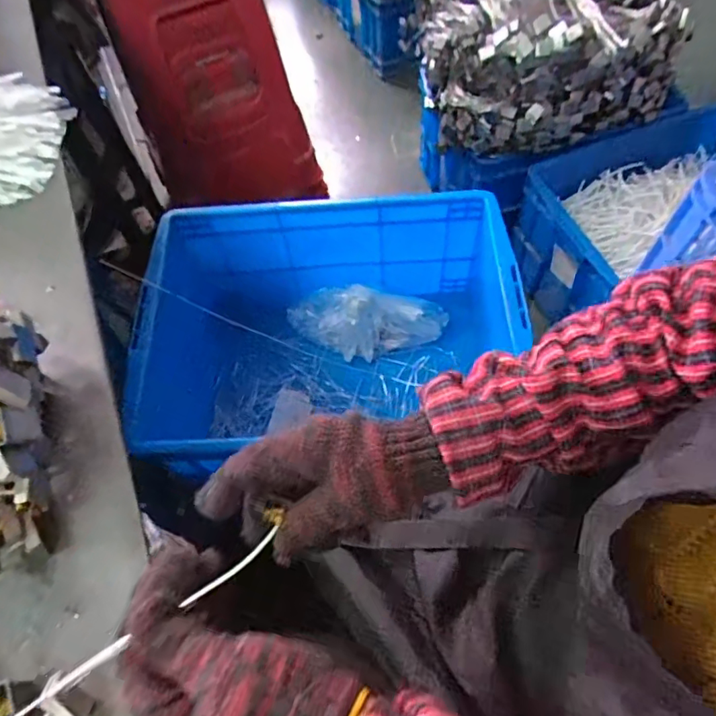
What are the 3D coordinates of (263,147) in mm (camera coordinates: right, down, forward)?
(-227, -505, 1266)

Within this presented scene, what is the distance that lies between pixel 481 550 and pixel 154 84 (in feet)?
3.915

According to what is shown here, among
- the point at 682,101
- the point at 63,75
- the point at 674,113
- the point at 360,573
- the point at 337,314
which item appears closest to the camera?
the point at 360,573

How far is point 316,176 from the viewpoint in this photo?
1420 mm

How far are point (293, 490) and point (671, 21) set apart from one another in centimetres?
142.4

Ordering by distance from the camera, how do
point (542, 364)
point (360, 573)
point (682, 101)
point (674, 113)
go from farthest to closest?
point (682, 101) → point (674, 113) → point (360, 573) → point (542, 364)

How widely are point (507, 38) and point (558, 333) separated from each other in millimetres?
998

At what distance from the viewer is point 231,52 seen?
1.096m

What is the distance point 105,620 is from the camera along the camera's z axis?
0.398 meters

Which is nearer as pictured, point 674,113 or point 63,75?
point 63,75

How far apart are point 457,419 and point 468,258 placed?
26.66 inches

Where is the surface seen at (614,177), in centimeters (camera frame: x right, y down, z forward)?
(63.6, -44.5, 128.0)

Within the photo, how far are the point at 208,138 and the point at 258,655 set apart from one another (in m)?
1.239

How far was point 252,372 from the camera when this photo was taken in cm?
95.7

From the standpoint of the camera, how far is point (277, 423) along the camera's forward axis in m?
0.933

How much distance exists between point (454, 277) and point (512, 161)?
0.433 m

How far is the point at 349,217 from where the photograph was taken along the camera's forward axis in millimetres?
869

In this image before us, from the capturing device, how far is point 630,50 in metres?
1.166

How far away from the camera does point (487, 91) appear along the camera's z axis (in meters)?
1.137

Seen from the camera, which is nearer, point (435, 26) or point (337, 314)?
point (337, 314)

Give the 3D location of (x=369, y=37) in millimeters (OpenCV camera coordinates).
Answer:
(42, -1121, 1842)

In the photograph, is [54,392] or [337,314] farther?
[337,314]

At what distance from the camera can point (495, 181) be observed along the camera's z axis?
1271 millimetres
